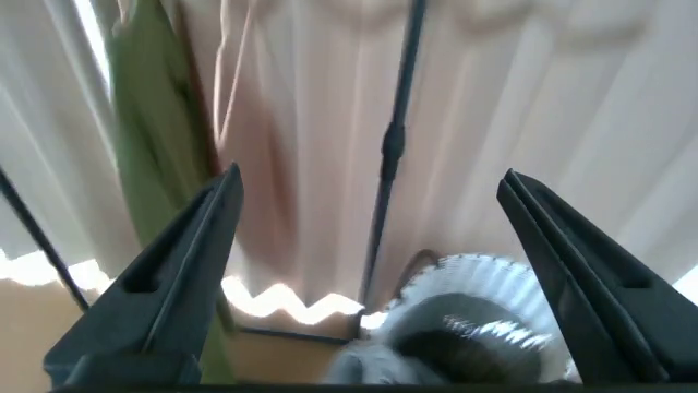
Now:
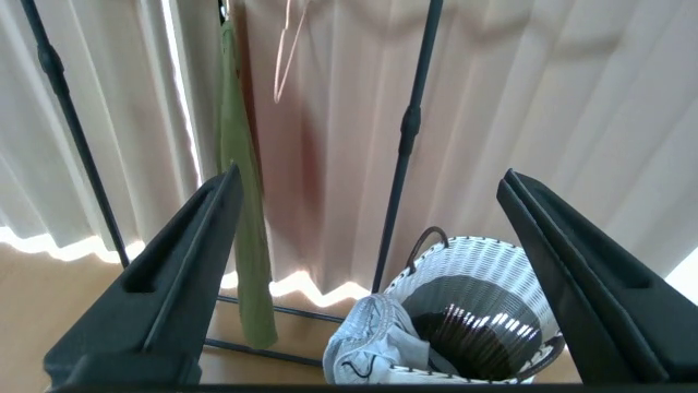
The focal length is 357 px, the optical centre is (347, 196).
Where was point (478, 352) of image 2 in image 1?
[475, 365]
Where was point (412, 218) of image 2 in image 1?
[400, 229]
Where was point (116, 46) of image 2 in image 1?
[21, 53]
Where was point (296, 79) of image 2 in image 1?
[257, 82]
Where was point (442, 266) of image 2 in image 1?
[435, 285]
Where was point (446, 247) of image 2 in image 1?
[439, 266]
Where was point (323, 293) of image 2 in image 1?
[307, 305]
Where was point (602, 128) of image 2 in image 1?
[612, 126]
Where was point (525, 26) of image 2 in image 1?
[527, 14]
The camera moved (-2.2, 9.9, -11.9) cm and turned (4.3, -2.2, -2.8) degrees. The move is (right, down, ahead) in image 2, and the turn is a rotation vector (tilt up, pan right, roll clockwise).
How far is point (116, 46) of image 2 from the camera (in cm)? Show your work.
In image 1: (21, 53)
Lens distortion: small
Without the rotation = (21, 53) rotated by (-4.3, 2.2, 2.8) degrees = (60, 73)
Disparity in x = 60 - 116 = -56 px
Pixels from centre = 60 - 347 = -287 px
Depth = (focal length × move right - pixels from centre × move ahead) / disparity = (357 × (-2.2) - (-287) × (-11.9)) / (-56) = (-785.4 - 3415.3) / (-56) = -4200.7 / (-56) = 75.0 cm
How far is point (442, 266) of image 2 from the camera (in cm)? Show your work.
In image 1: (435, 285)
Lens distortion: small
Without the rotation = (435, 285) rotated by (-4.3, 2.2, 2.8) degrees = (447, 320)
Disparity in y = 320 - 266 = 54 px
Pixels from centre = 320 - 196 = 124 px
Depth = (focal length × move down - pixels from centre × move ahead) / disparity = (357 × 9.9 - 124 × (-11.9)) / 54 = (3534.3 - (-1475.6)) / 54 = 5009.9 / 54 = 92.8 cm
